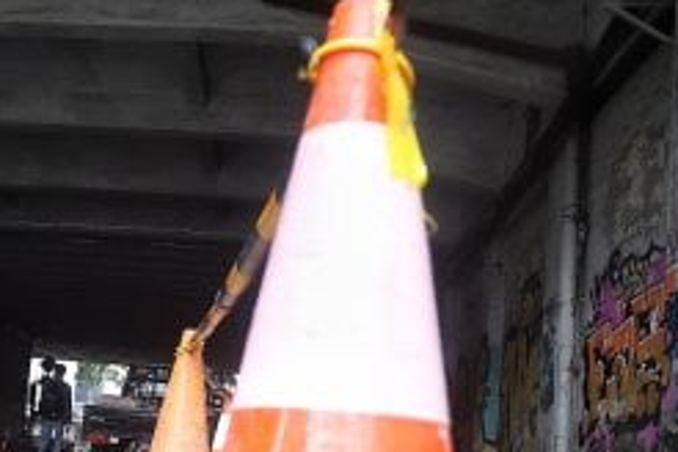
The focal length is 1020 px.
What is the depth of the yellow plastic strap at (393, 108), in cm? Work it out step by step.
Edge pixels: (309, 46), (428, 178)
Physical size ≈ 25.2 cm
Apparent size = √((428 - 309)² + (178 - 46)²) = 178 px
Depth = focal length · physical size / apparent size = 1020 · 25.2 / 178 = 144.4 cm
